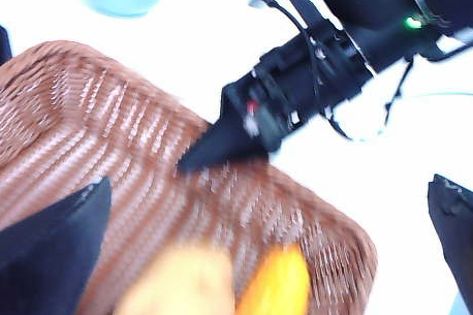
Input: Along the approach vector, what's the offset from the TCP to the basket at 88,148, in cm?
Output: 28cm along the approach axis.
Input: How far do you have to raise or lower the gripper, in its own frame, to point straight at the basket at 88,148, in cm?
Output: Shift 13cm down.
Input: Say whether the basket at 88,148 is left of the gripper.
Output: yes
